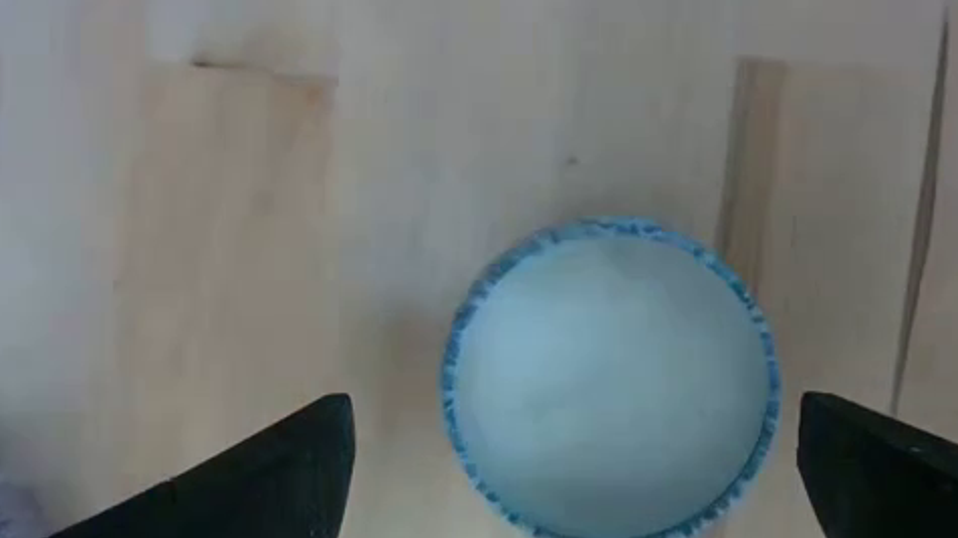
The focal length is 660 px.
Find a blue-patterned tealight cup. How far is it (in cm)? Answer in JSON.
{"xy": [610, 381], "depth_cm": 12.0}
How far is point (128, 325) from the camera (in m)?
0.150
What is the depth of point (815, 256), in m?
0.148
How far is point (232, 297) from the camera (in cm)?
14.9
